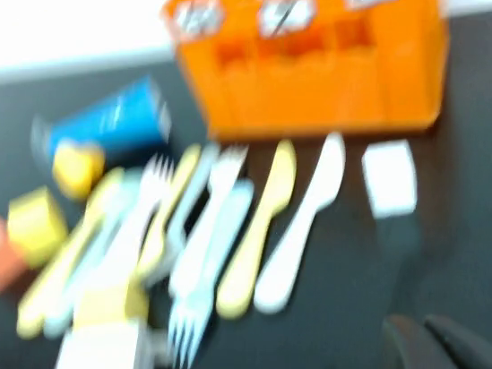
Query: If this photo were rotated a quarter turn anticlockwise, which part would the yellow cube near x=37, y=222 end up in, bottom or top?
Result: Bottom
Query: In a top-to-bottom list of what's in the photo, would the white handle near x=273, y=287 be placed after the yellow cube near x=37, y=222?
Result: Yes
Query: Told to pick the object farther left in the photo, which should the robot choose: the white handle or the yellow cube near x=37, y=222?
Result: The yellow cube
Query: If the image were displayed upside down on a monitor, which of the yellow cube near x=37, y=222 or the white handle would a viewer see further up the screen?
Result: The white handle
